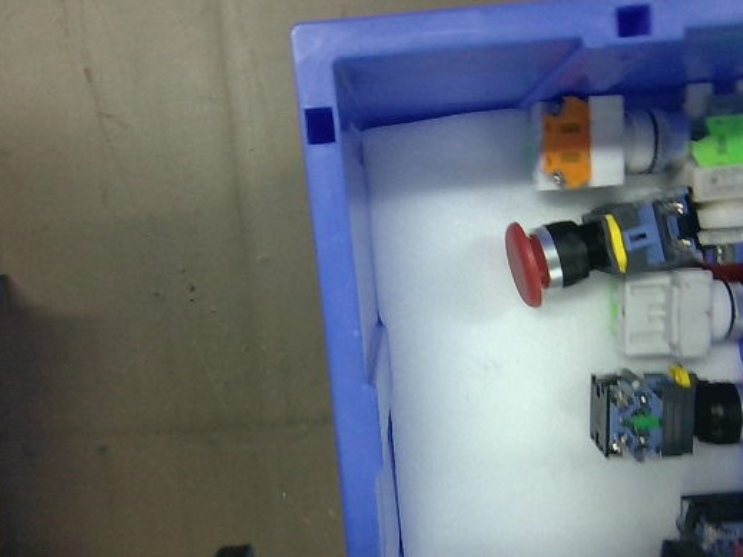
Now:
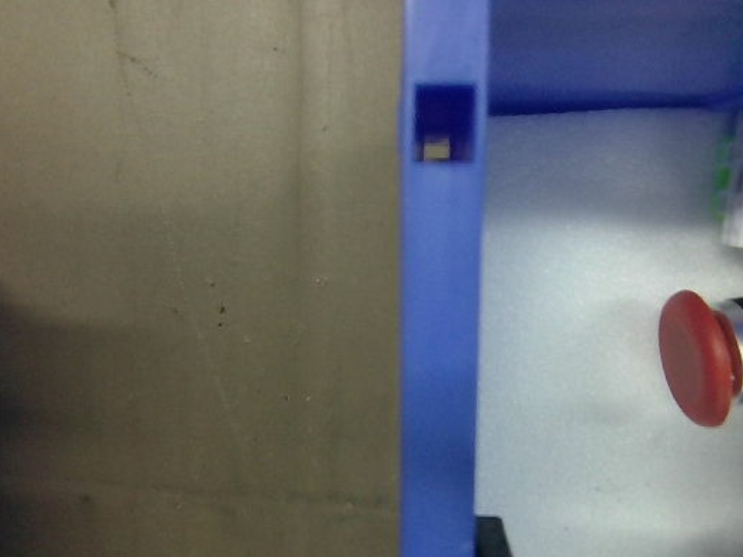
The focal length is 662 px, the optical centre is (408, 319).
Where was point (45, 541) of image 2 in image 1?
[72, 488]
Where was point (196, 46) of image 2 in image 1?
[154, 102]
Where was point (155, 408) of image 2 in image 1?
[149, 370]
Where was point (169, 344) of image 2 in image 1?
[155, 320]
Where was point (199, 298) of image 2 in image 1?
[174, 283]
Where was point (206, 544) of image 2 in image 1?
[199, 471]
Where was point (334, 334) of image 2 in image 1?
[276, 297]
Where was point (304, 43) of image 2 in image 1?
[230, 92]
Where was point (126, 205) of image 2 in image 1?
[113, 221]
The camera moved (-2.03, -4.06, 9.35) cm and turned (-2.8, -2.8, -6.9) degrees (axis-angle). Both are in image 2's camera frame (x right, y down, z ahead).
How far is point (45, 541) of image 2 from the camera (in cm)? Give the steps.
In image 1: (72, 488)
Lens distortion: small
Corrected for the turn = (72, 488) rotated by (2.8, 2.8, 6.9) degrees = (99, 412)
Disparity in y = 412 - 541 = -129 px
Pixels from centre = 412 - 319 = 93 px
Depth = (focal length * move down - pixels from centre * move ahead) / disparity = (662 * (-4.06) - 93 * 9.35) / (-129) = (-2687.72 - 869.55) / (-129) = -3557.27 / (-129) = 27.6 cm
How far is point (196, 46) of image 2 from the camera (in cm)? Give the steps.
In image 1: (154, 102)
Lens distortion: small
Corrected for the turn = (154, 102) rotated by (2.8, 2.8, 6.9) degrees = (216, 42)
Disparity in x = 216 - 196 = 20 px
Pixels from centre = 216 - 408 = -192 px
Depth = (focal length * move right - pixels from centre * move ahead) / disparity = (662 * (-2.03) - (-192) * 9.35) / 20 = (-1343.86 - (-1795.2)) / 20 = 451.34 / 20 = 22.6 cm
